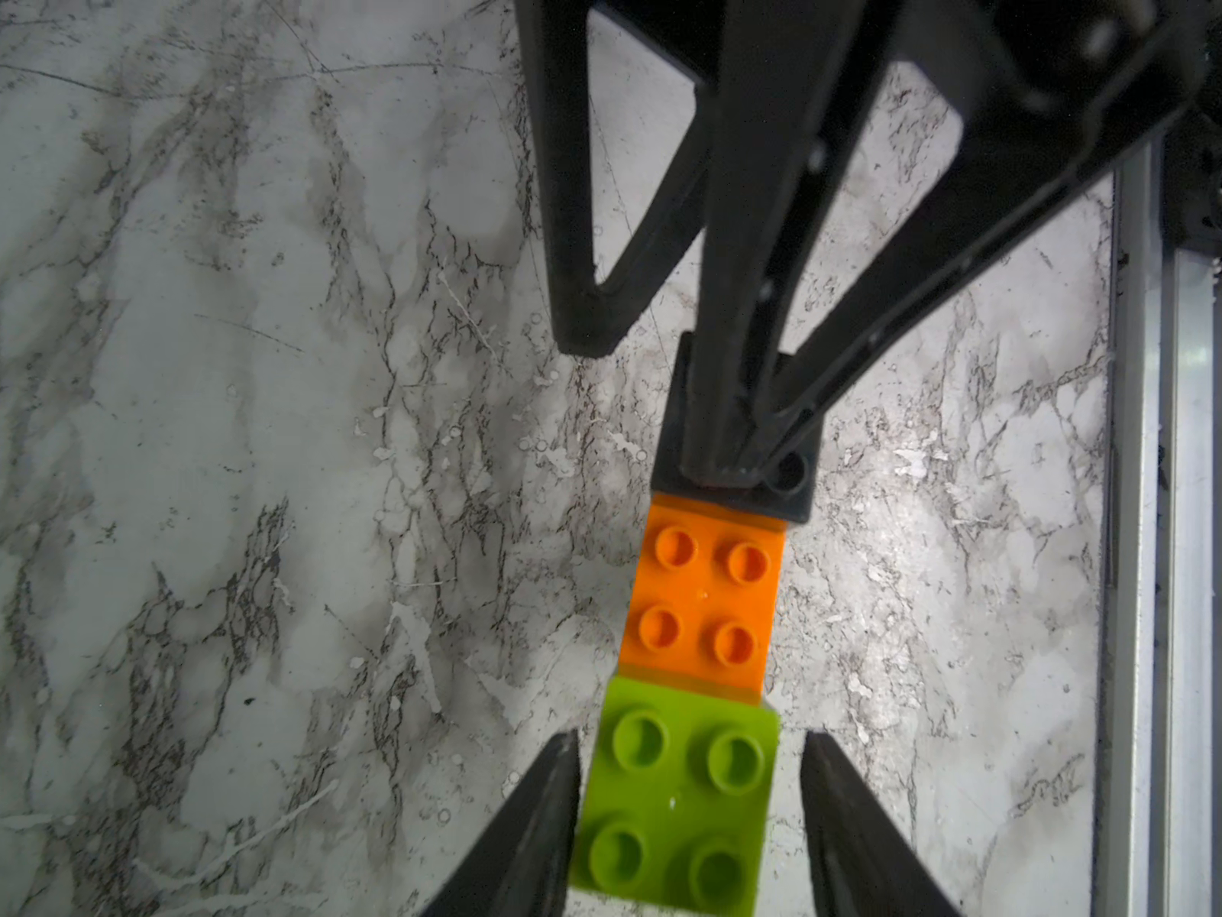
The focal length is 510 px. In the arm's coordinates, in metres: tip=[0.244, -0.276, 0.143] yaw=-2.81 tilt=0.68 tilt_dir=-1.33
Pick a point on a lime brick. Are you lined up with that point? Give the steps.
Lime brick: at (676, 801)
Where the gripper would land if lowered straight down: (684, 757)
Gap right in the picture ≈ -0.003 m
Gap up in the picture ≈ -0.002 m
Picture right, in the arm's axes = (cos(yaw), sin(yaw)) = (cos(-2.81), sin(-2.81)) = (-0.946, -0.326)
Picture up, in the arm's axes = (-sin(yaw), cos(yaw)) = (0.326, -0.946)
Move = gap right * picture right + gap up * picture up = -0.003 * (-0.946, -0.326) + (-0.002) * (0.326, -0.946) = (0.002, 0.003) m
Target = tip + move = (0.244, -0.276) + (0.002, 0.003) = (0.246, -0.273) m
Length of the move = sqrt(0.002^2 + 0.003^2) = 0.004 m
Lined up (within 0.02 m)? 0.004 < 0.02, so yes
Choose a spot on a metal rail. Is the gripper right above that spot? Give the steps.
Metal rail: at (1202, 556)
Where the gripper would land if lowered straight down: (684, 757)
Gap right in the picture ≈ 0.264 m
Gap up in the picture ≈ 0.040 m
Picture right, in the arm's axes = (cos(yaw), sin(yaw)) = (cos(-2.81), sin(-2.81)) = (-0.946, -0.326)
Picture up, in the arm's axes = (-sin(yaw), cos(yaw)) = (0.326, -0.946)
Move = gap right * picture right + gap up * picture up = 0.264 * (-0.946, -0.326) + 0.040 * (0.326, -0.946) = (-0.237, -0.124) m
Target = tip + move = (0.244, -0.276) + (-0.237, -0.124) = (0.007, -0.400) m
Length of the move = sqrt((-0.237)^2 + (-0.124)^2) = 0.267 m
Lined up (within 0.02 m)? 0.267 >= 0.02, so no
